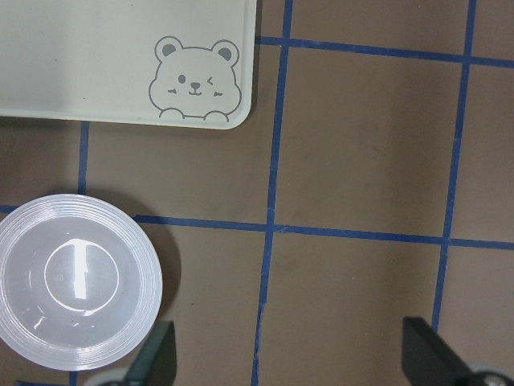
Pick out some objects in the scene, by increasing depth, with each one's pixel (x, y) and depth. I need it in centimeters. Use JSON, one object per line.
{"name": "white bear tray", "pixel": [181, 63], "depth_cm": 47.1}
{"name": "clear plastic lid", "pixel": [81, 282], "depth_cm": 48.9}

